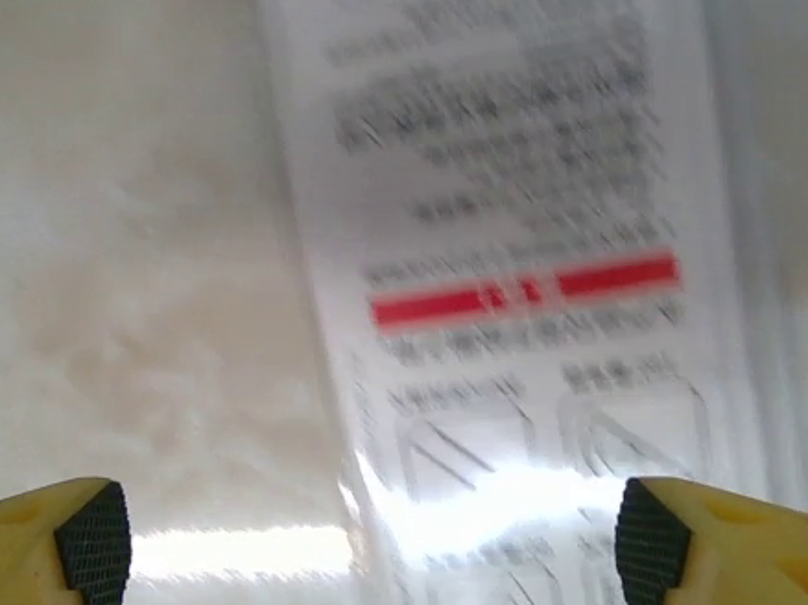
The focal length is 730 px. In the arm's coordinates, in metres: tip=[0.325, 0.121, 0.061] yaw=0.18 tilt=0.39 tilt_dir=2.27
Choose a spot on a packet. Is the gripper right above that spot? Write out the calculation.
Packet: pixel (517, 214)
Going straight down, the gripper lands at: (427, 387)
Error right in the image ~ 0.017 m
Error up in the image ~ 0.034 m
Image right, in the arm's axes = (cos(yaw), sin(yaw)) = (cos(0.18), sin(0.18)) = (0.984, 0.179)
Image up, in the arm's axes = (-sin(yaw), cos(yaw)) = (-0.179, 0.984)
Move = error right * image right + error up * image up = 0.017 * (0.984, 0.179) + 0.034 * (-0.179, 0.984) = (0.011, 0.036) m
New position = tip + move = (0.325, 0.121) + (0.011, 0.036) = (0.336, 0.157) m
Length of the move = sqrt(0.011**2 + 0.036**2) = 0.038 m
Lined up (within 0.02 m)? 0.038 >= 0.02, so no
